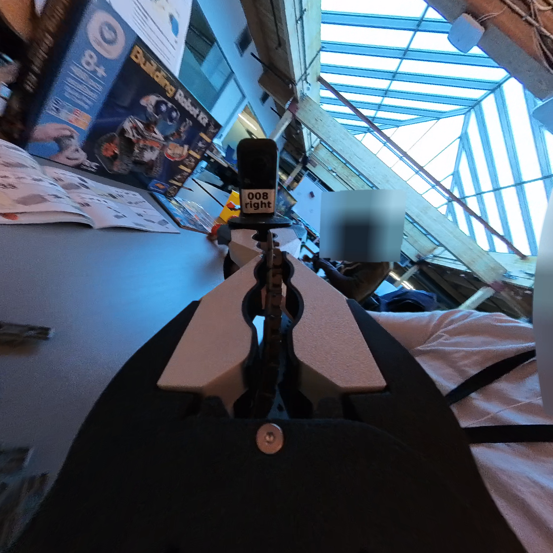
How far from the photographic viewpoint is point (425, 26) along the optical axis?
13.728 feet

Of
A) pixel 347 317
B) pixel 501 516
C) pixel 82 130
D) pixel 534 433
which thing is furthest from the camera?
pixel 82 130

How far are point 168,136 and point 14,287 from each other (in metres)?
0.418

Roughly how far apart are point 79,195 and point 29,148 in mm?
99

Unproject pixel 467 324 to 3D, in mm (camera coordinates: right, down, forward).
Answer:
(308, 78, 374)

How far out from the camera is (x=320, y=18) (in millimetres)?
4561

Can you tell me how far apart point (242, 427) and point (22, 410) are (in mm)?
169

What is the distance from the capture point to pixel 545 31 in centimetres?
170.8

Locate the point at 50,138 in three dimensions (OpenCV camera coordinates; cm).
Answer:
(-32.8, -20.0, 33.7)

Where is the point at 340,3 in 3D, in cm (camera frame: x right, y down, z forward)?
(119.7, -508.1, 431.5)

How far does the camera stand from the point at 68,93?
31.6 cm

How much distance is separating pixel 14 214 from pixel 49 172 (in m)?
0.135

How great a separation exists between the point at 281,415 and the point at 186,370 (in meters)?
0.211

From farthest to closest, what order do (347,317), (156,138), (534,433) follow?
1. (156,138)
2. (534,433)
3. (347,317)

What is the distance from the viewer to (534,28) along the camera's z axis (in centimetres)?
174.2

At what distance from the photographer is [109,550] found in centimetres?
3.7

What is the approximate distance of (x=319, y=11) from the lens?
438.2 cm

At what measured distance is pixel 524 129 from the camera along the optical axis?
4544 mm

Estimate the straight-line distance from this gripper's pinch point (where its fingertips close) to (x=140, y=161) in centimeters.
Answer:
47.5

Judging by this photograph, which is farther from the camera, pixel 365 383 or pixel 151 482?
pixel 365 383

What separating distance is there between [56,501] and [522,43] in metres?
3.144

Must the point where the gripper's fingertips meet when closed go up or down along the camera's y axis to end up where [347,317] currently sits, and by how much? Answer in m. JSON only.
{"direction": "down", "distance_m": 0.030}

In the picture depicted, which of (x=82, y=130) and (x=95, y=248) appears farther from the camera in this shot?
(x=82, y=130)

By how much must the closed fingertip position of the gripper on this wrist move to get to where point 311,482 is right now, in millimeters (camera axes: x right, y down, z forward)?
(7, 53, -109)

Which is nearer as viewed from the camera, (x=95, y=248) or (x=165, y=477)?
(x=165, y=477)

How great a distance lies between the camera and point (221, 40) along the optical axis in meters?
4.714

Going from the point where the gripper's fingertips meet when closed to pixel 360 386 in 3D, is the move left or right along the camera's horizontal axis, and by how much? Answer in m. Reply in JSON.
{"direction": "right", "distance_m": 0.024}
